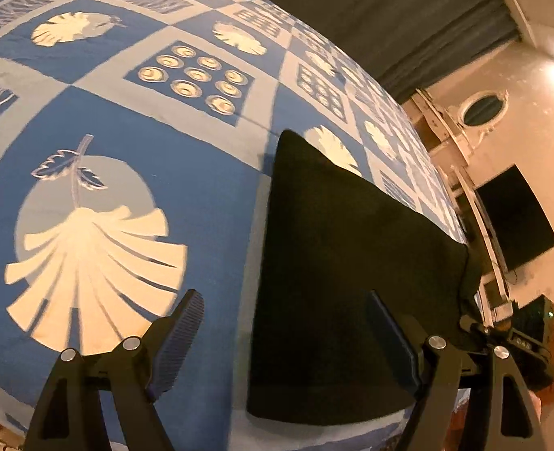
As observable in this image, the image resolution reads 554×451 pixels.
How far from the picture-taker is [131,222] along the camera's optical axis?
0.15 m

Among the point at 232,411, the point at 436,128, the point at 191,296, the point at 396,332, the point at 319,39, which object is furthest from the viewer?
the point at 436,128

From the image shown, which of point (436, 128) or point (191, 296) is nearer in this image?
point (191, 296)

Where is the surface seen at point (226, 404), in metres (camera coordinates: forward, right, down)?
(0.127, -0.033, 0.115)

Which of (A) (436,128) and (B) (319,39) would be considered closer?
(B) (319,39)

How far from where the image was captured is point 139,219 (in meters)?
0.15

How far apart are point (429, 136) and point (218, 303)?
2836mm

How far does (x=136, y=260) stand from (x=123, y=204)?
0.04m

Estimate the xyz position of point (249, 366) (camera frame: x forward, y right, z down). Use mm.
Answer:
(150, -19, 97)

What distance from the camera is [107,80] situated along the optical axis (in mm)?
179

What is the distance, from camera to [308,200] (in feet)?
0.69

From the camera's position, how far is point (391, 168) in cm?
55.3

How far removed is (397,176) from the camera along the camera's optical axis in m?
0.55

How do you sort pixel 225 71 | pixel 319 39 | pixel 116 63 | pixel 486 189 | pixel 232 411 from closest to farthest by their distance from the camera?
pixel 232 411 < pixel 116 63 < pixel 225 71 < pixel 319 39 < pixel 486 189

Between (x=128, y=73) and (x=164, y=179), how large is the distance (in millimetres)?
154

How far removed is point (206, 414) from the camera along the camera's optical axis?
0.12m

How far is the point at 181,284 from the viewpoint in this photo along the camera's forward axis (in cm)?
15.1

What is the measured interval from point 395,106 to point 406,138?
49.9 centimetres

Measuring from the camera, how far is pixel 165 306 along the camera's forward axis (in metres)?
0.14

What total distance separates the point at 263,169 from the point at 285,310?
0.490 ft

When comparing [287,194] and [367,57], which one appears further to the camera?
[367,57]

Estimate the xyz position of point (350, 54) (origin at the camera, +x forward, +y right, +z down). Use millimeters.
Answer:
(2343, 857, -2036)

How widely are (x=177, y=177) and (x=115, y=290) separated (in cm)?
10.2
